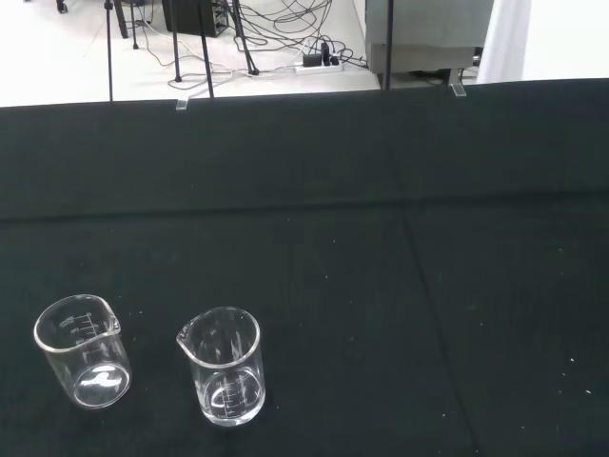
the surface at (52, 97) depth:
2.548 m
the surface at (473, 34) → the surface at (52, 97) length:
1.798 m
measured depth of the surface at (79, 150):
0.924 m
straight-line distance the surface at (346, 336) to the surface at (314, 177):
0.300 m
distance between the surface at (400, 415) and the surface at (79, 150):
0.653 m
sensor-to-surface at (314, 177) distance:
0.857 m
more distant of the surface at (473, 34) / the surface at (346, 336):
The surface at (473, 34)
